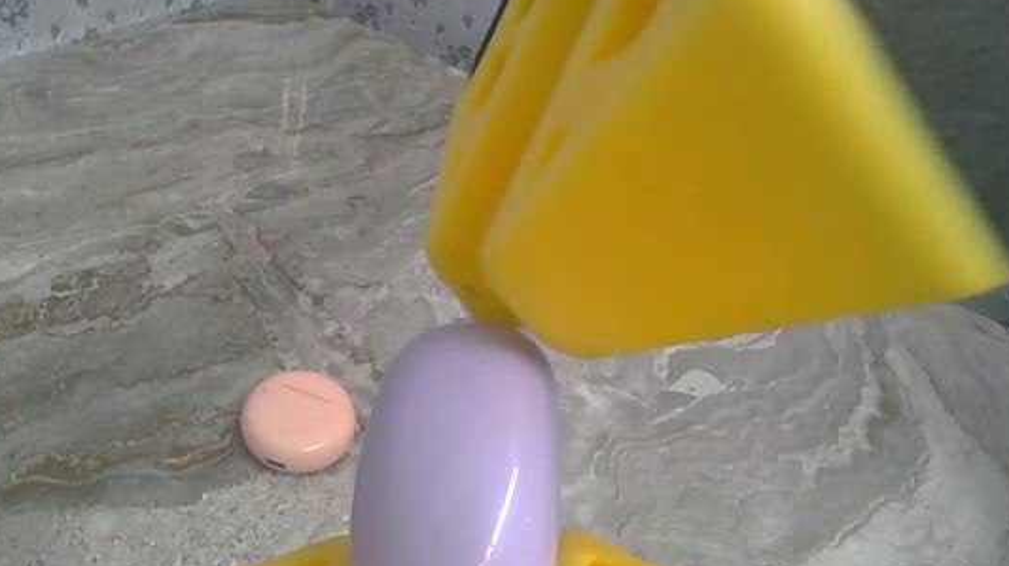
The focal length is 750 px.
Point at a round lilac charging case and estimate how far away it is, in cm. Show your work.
Pixel: (457, 491)
Endpoints: (350, 535), (556, 547)
Apparent size = √((556 - 350)² + (547 - 535)²) = 206 px
Real size ≈ 1.9 cm
Depth = focal length × real size / apparent size = 750 × 1.9 / 206 = 6.9 cm
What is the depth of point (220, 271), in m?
0.405
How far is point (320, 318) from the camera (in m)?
0.394
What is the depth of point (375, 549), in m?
0.066
